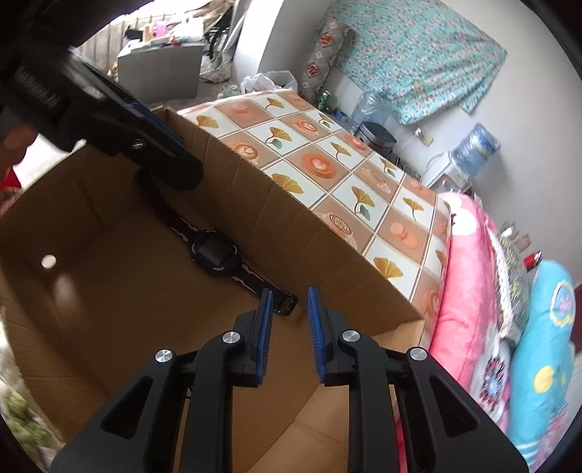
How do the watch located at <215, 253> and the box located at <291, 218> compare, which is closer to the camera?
box
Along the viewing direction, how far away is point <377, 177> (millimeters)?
428
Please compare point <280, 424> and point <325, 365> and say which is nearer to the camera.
point <325, 365>
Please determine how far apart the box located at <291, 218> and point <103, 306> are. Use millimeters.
200
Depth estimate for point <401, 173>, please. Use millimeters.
470
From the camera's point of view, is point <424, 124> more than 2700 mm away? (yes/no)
No
